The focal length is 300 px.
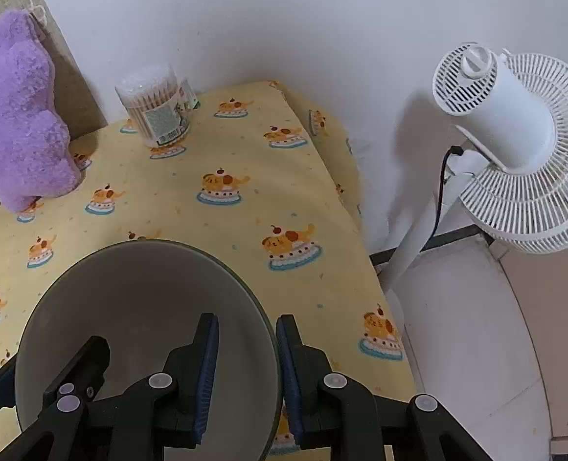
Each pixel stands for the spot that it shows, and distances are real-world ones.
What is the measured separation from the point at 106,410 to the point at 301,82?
0.395 metres

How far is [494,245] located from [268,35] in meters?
1.080

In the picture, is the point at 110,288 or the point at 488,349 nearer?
the point at 110,288

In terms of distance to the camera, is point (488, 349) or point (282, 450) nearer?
point (282, 450)

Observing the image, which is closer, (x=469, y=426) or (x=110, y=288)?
(x=110, y=288)

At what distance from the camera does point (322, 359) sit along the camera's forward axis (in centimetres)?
9.0

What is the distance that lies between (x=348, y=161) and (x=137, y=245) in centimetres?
35.3

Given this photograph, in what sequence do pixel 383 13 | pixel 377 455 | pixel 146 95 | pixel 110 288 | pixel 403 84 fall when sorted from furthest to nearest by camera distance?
pixel 403 84
pixel 383 13
pixel 146 95
pixel 110 288
pixel 377 455

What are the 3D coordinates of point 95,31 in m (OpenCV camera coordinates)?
(-0.191, -0.221, 0.224)

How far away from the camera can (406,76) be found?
38.6cm

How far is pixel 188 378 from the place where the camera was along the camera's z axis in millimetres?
74

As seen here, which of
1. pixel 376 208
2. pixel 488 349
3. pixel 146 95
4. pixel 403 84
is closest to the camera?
pixel 146 95

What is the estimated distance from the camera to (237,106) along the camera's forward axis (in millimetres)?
302

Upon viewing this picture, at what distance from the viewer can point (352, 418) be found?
0.061 m

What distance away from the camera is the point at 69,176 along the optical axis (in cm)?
24.2

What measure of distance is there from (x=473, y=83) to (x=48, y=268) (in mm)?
441

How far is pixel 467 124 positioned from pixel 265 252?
0.249m

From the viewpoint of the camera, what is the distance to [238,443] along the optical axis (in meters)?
0.093

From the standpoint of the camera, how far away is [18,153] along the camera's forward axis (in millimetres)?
191

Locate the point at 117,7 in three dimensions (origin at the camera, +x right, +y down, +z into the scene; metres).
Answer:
(-0.161, -0.239, 0.214)

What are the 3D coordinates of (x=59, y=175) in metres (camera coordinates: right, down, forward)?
(-0.217, -0.059, 0.234)

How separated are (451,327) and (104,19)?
1118 millimetres

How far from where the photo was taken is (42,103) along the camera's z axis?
20.0 centimetres
